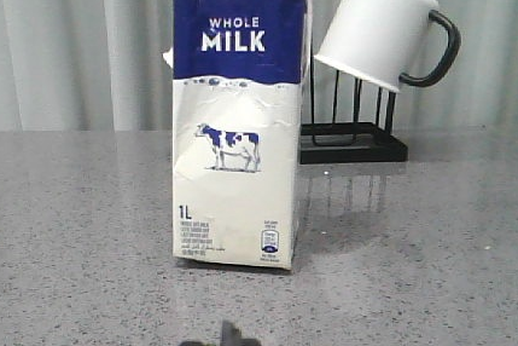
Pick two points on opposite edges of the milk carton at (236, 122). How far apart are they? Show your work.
Real size ≈ 7.2 cm
Edges: (172, 121), (298, 123)
Size in pixels = sqrt((298 - 172)^2 + (123 - 121)^2) = 126 px
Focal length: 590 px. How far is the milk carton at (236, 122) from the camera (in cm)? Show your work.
Distance = focal length * real size / size in pixels = 590 * 7.2 / 126 = 33.7 cm
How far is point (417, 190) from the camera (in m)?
0.515
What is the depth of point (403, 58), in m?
0.534
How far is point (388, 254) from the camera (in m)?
0.388
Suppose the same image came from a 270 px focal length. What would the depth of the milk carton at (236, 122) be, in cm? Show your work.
Distance = focal length * real size / size in pixels = 270 * 7.2 / 126 = 15.4 cm
